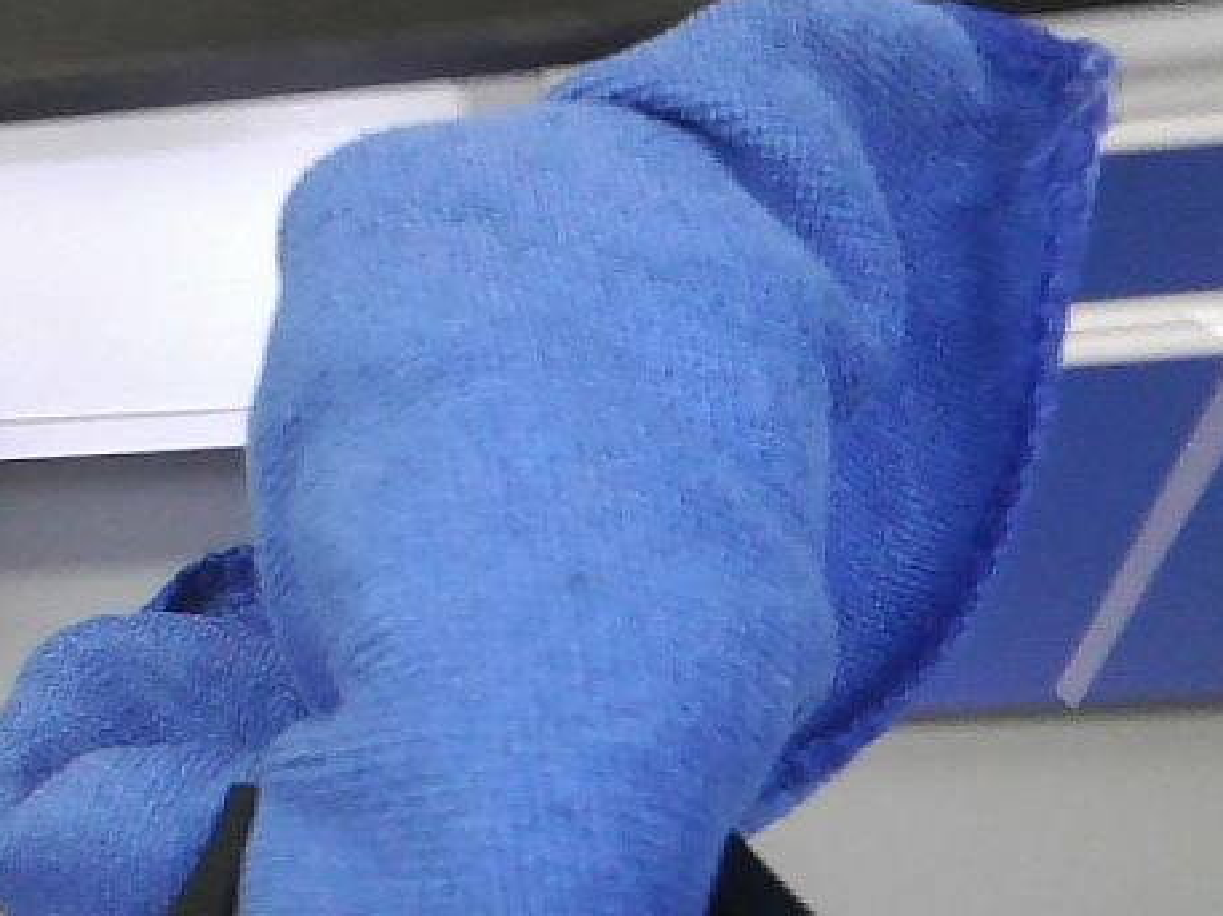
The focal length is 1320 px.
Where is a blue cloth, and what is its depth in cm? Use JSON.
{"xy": [652, 399], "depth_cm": 10.9}
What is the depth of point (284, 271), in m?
0.127
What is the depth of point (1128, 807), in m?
1.134
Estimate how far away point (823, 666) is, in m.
0.111
